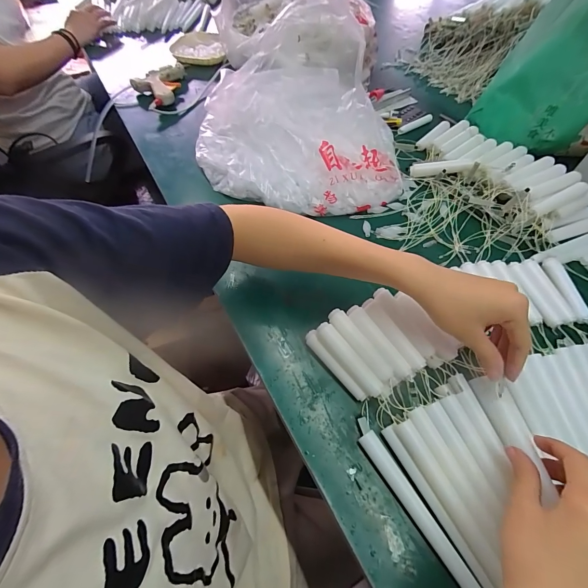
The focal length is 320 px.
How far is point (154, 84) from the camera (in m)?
0.67
